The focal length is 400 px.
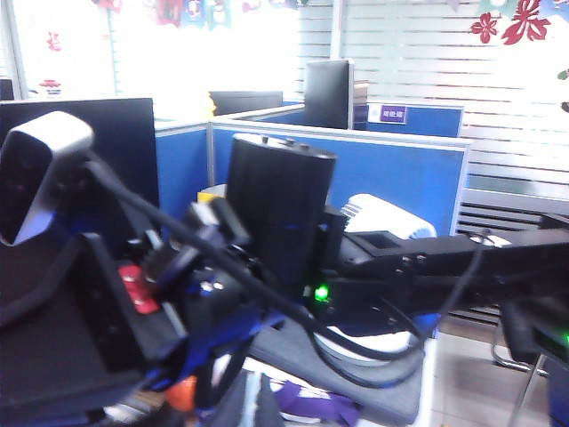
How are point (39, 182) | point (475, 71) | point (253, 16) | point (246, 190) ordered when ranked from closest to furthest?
point (39, 182) < point (246, 190) < point (475, 71) < point (253, 16)

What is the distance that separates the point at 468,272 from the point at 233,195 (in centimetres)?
16.4

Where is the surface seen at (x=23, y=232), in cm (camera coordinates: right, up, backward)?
(-13.4, -0.9, -20.2)

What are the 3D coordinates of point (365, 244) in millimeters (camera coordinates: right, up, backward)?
(49, -20, -265)

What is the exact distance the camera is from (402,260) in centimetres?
26.4

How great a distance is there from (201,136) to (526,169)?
176.3 centimetres

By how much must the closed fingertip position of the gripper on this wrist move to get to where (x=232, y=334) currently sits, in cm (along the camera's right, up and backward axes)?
(-2.0, -2.1, -10.2)

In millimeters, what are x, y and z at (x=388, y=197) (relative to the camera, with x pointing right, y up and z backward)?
(208, 36, -875)

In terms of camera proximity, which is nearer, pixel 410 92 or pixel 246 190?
pixel 246 190

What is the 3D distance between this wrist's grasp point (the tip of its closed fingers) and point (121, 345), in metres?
0.075

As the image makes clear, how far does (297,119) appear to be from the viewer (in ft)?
4.774

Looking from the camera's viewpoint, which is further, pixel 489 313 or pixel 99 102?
pixel 489 313

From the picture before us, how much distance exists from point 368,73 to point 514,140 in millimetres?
815

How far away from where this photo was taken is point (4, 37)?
2631 mm

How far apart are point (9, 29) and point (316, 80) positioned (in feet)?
8.436

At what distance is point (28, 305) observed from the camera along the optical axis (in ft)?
0.469

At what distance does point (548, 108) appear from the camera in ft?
6.381

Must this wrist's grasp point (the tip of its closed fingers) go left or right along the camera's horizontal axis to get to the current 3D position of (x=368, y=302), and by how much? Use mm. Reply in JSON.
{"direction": "right", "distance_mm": 56}

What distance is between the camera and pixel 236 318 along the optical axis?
0.197 m

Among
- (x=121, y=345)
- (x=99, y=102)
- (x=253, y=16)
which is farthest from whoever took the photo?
(x=253, y=16)

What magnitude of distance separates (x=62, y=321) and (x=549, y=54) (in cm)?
229.0

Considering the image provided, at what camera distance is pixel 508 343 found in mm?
1451

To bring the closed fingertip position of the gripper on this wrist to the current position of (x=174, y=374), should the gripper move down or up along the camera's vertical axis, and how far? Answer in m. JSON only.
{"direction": "down", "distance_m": 0.030}

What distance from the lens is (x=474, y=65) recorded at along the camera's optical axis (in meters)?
1.995

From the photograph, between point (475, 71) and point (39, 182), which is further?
point (475, 71)

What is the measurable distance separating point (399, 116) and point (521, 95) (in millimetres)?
576

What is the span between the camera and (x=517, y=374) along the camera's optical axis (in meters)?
1.860
